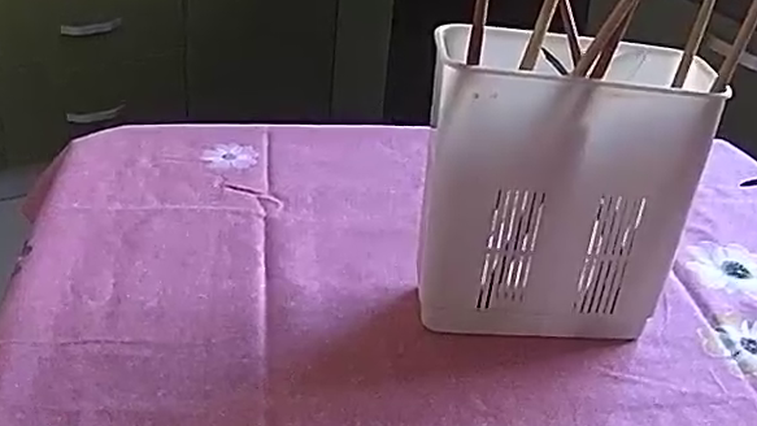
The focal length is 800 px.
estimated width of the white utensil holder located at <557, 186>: 137 mm.
